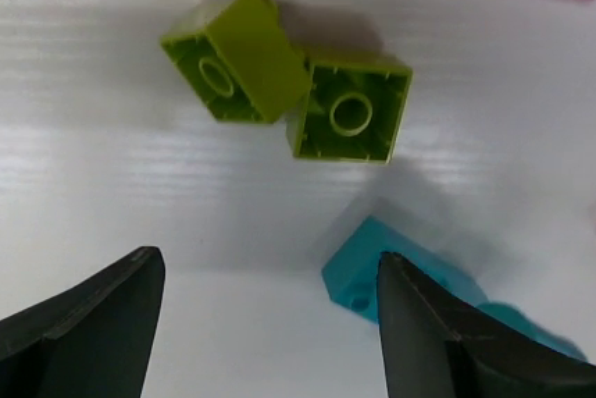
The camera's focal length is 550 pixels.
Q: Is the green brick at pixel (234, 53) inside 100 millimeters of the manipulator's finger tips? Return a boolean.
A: True
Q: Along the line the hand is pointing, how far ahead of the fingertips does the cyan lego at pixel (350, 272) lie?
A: Around 27 millimeters
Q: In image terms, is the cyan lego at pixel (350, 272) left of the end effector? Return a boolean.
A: False
